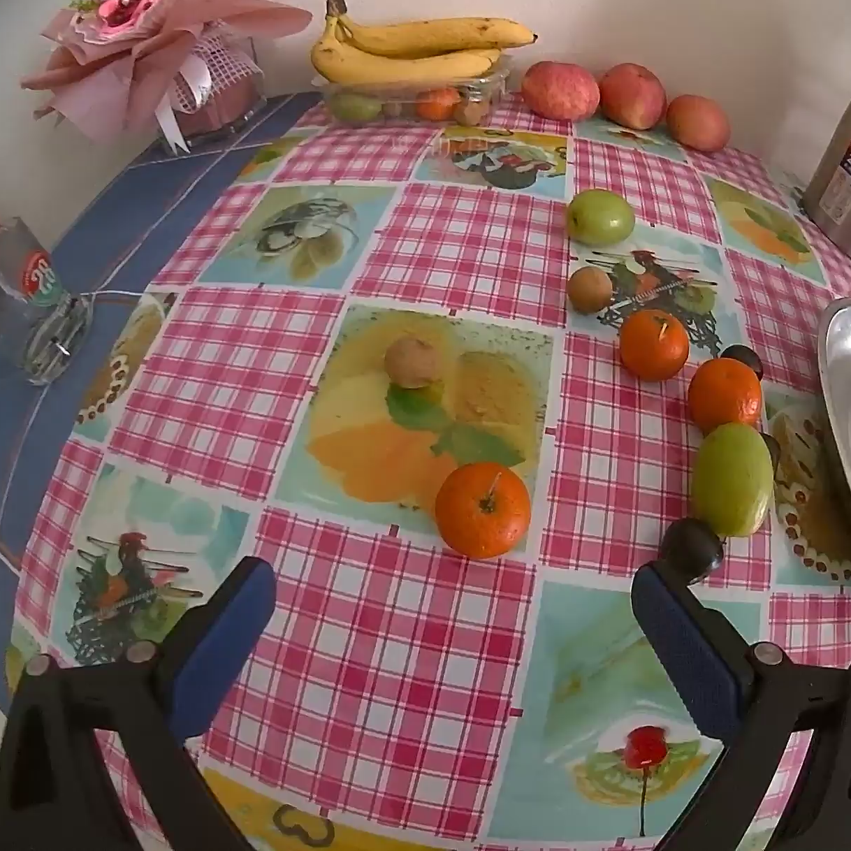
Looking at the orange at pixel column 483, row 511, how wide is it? Roughly 0.037 metres
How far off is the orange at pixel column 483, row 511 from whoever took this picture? Roughly 0.155 metres
